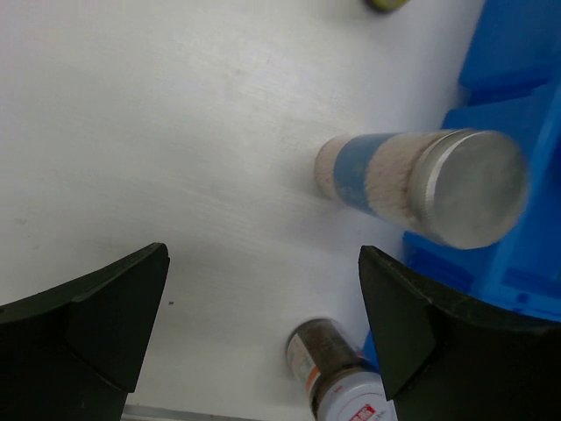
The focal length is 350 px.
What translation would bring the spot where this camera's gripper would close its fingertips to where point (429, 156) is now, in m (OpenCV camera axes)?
(0.079, -0.044, 0.012)

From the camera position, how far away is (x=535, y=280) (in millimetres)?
338

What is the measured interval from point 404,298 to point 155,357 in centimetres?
26.2

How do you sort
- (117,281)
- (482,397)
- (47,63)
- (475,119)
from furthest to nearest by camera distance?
(475,119) > (47,63) > (117,281) > (482,397)

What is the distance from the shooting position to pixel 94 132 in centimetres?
25.1

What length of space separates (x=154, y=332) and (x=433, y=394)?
0.26m

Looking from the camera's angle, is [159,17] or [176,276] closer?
[159,17]

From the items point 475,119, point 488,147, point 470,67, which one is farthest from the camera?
point 470,67

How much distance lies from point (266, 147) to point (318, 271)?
0.397 feet

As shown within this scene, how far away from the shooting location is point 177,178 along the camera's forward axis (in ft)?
0.89

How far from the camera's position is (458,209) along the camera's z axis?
16.0 cm

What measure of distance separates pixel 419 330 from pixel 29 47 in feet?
0.94

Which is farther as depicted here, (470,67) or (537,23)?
(470,67)

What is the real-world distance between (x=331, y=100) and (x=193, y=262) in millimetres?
178

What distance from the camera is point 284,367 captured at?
12.83 inches

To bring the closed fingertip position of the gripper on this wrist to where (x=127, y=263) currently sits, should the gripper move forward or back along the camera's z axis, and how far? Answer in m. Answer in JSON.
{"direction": "back", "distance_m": 0.033}

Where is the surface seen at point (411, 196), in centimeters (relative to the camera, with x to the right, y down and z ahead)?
(6.7, -0.8, 16.7)

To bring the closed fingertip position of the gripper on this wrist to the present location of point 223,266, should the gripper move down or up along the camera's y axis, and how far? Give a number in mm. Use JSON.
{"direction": "down", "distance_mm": 28}

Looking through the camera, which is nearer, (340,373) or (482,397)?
(482,397)

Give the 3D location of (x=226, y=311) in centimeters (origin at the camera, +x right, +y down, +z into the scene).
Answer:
(-4.1, 8.6, 30.1)

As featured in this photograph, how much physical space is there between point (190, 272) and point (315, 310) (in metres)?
0.12

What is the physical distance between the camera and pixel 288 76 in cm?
27.6

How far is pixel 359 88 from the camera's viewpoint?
0.29 metres

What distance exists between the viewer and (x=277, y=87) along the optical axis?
0.28m

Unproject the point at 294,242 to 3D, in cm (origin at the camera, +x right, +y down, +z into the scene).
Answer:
(1.9, 2.5, 30.4)

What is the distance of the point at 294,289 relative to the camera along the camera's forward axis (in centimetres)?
31.3

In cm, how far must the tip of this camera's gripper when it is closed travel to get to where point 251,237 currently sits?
14.5
